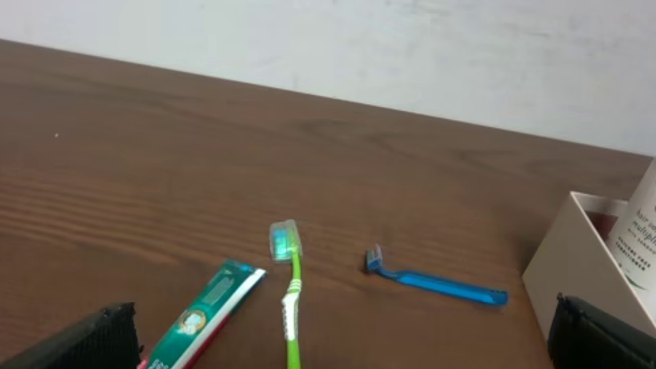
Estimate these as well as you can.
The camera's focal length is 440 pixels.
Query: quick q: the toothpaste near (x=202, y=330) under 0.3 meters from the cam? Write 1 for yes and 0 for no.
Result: 1
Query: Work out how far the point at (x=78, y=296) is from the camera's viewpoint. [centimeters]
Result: roughly 28.3 centimeters
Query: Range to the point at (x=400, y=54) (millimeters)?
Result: roughly 569 millimeters
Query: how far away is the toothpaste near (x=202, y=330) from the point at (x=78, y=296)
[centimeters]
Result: roughly 9.1 centimeters
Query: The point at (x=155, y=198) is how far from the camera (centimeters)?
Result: roughly 37.4 centimeters
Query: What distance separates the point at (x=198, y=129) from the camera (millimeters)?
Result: roughly 482 millimeters
